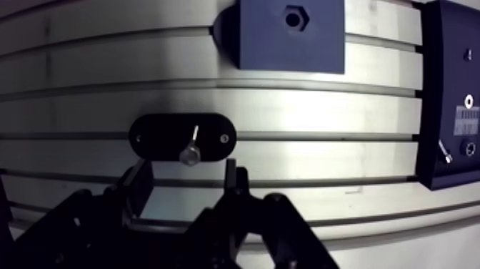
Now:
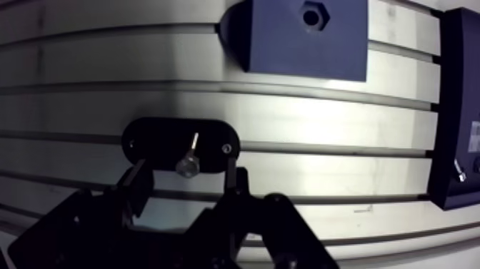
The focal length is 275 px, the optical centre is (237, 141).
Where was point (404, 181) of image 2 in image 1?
[392, 163]
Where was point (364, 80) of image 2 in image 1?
[343, 73]
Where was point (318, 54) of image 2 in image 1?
[300, 52]
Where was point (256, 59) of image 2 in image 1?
[245, 58]
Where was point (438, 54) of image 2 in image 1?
[420, 43]
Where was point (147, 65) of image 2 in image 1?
[149, 66]
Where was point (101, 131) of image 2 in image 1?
[109, 128]
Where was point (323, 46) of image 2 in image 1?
[304, 44]
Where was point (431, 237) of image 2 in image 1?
[423, 217]
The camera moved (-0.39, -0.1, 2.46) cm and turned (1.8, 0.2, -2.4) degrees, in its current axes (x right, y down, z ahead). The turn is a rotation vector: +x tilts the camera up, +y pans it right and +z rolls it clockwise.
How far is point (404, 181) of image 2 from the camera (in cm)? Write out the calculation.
Match in image 1: (392, 163)
Lens distortion: too large to triangulate
Estimated depth ≈ 24.6 cm
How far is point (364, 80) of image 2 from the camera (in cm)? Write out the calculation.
Match in image 1: (343, 73)
Lens distortion: too large to triangulate
Estimated depth ≈ 15.5 cm
